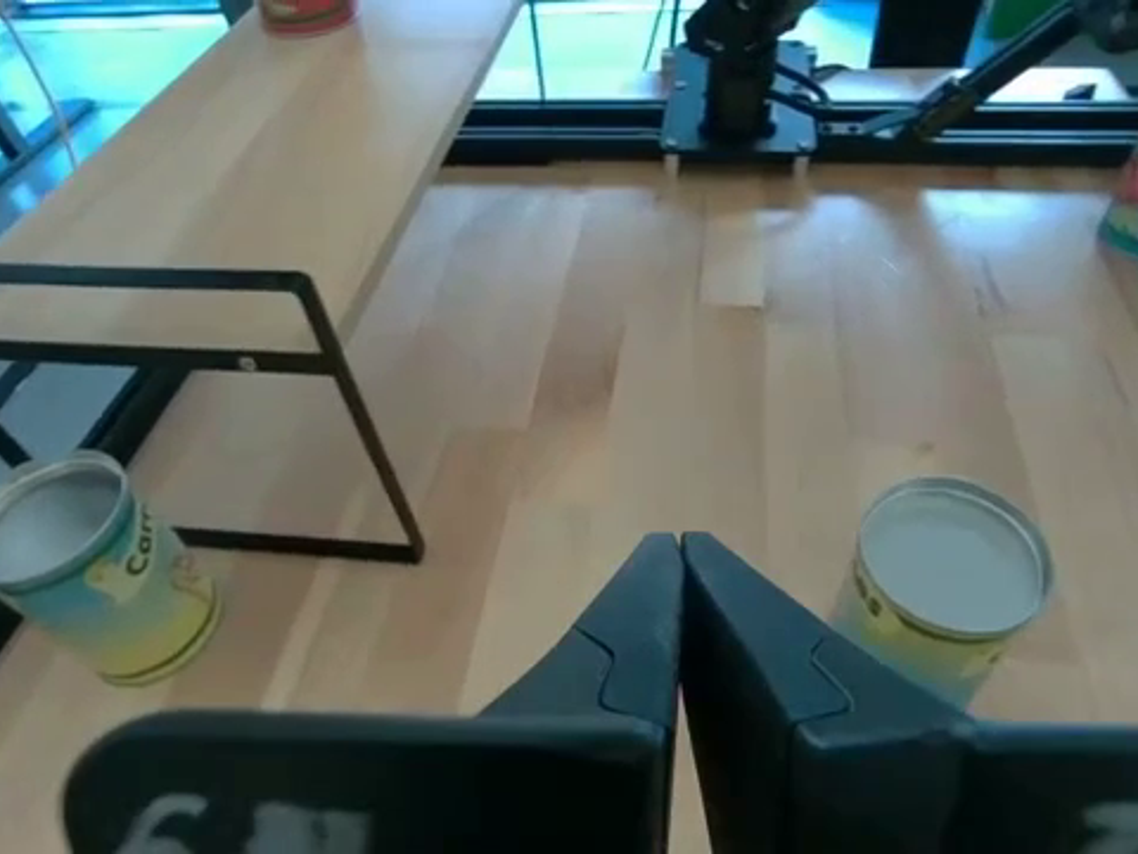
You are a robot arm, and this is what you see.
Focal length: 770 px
If the goal is to get the yellowish can at (951, 580) farther from the photo's vertical midline, should I tap its left or right side? left
Hauling the blue-labelled can at (65, 546) over to the yellowish can at (951, 580), which side of the blue-labelled can at (65, 546) is the trailing side, left or right? left
If a printed copy of the photo were rotated by 180 degrees twice, where would the blue-labelled can at (65, 546) be, right or left? left
